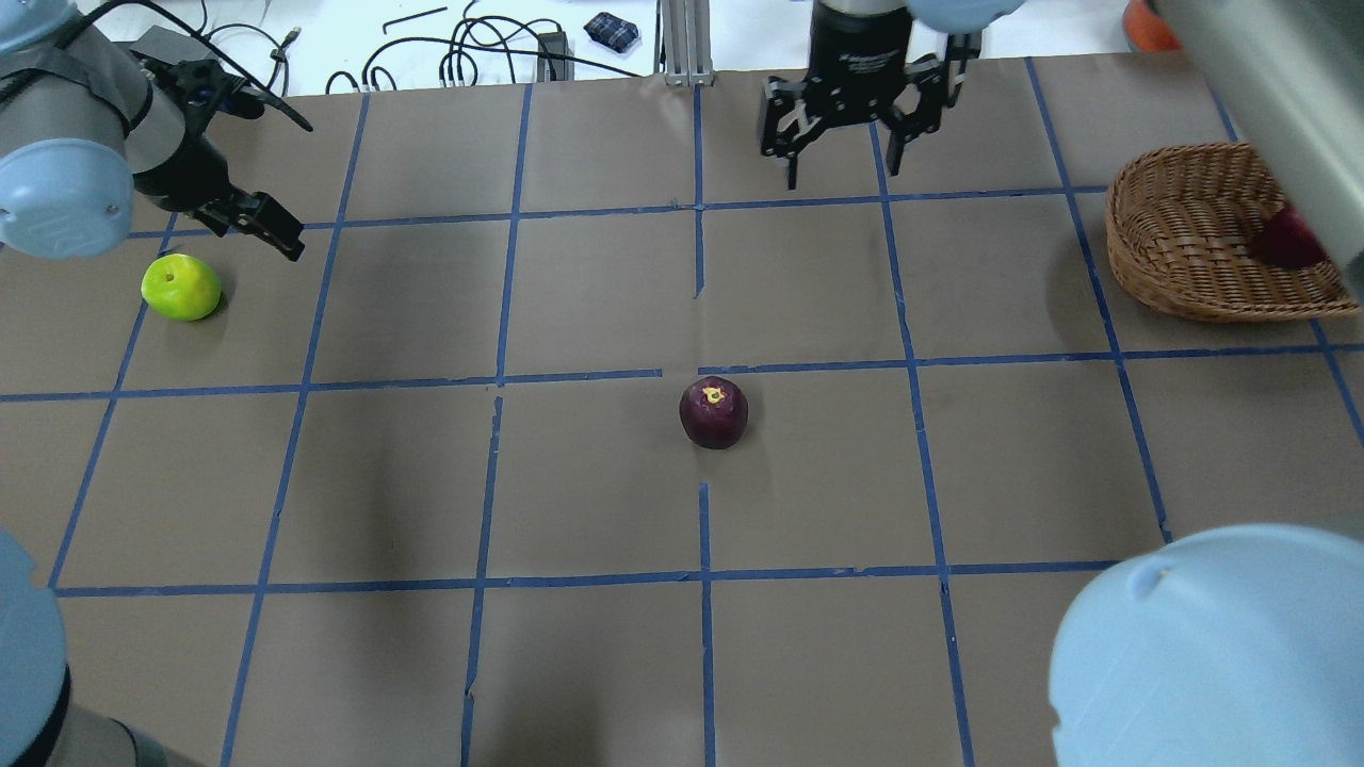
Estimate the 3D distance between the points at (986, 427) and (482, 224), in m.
0.68
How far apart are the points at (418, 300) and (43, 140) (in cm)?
49.1
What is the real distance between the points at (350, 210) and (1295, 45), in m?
1.00
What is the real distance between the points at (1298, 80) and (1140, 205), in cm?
68.9
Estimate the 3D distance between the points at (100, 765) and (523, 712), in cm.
47.7
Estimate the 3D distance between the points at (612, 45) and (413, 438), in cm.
73.2
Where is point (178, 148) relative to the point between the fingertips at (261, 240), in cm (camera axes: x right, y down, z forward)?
2.5, -4.4, -16.4
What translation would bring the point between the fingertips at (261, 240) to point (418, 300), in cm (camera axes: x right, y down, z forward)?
10.4, 4.5, 16.8
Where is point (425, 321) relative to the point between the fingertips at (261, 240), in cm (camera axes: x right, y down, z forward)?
11.7, 7.2, 15.8
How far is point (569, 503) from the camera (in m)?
0.83
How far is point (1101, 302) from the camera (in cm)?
89.7
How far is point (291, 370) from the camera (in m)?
0.91
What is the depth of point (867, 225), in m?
0.95
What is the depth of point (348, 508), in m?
0.84
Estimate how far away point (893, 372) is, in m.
0.87
